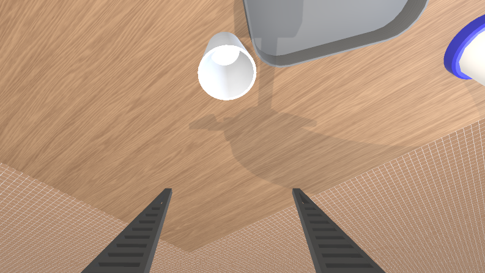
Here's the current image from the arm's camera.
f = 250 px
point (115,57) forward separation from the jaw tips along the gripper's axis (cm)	22.4
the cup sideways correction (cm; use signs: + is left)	+0.7
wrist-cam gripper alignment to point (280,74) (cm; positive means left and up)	[-7.3, +1.9]
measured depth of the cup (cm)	35.7
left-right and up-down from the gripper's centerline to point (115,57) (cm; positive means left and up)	[+16.0, +4.7]
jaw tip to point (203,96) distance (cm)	24.8
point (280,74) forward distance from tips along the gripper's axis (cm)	24.5
